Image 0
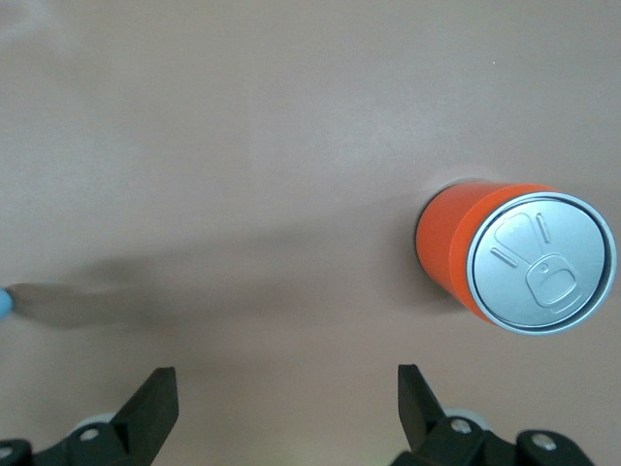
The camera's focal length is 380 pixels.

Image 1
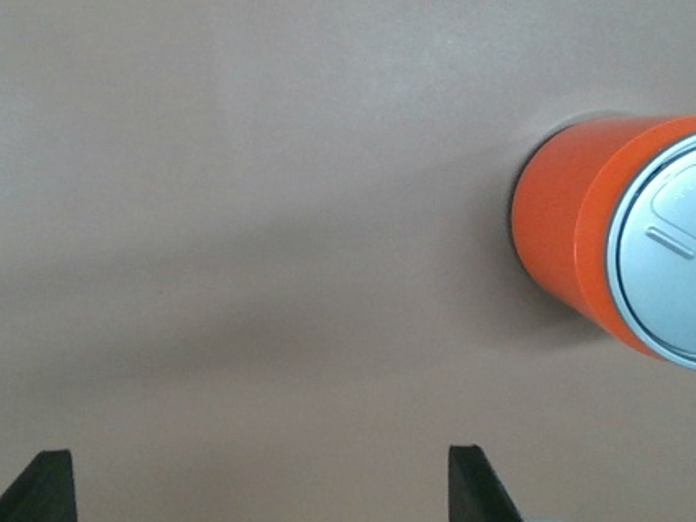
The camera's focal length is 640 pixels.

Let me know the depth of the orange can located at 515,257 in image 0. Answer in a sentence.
In camera coordinates, the orange can located at 515,257 in image 0 has a depth of 423 millimetres.
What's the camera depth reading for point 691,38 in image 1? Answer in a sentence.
The distance from the camera to point 691,38 in image 1 is 591 millimetres.
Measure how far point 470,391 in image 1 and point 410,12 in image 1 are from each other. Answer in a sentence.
The actual distance between point 470,391 in image 1 and point 410,12 in image 1 is close to 376 millimetres.
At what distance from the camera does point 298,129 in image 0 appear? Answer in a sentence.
Relative to the camera, point 298,129 in image 0 sits at a depth of 597 millimetres.
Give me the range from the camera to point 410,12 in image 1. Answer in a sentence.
From the look of it, point 410,12 in image 1 is 582 millimetres from the camera.
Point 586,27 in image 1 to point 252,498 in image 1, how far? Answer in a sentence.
A straight line from point 586,27 in image 1 to point 252,498 in image 1 would be 577 millimetres long.
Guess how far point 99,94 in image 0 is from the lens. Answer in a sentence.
From the look of it, point 99,94 in image 0 is 597 millimetres from the camera.
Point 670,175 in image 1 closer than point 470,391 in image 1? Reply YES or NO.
YES
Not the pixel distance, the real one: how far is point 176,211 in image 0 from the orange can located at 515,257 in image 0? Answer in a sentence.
Point 176,211 in image 0 and the orange can located at 515,257 in image 0 sit about 504 millimetres from each other.
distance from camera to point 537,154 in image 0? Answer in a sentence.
The distance from the camera to point 537,154 in image 0 is 592 millimetres.
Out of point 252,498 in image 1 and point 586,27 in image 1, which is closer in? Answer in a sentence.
Comparing point 252,498 in image 1 with point 586,27 in image 1, the nearer to the camera is point 586,27 in image 1.
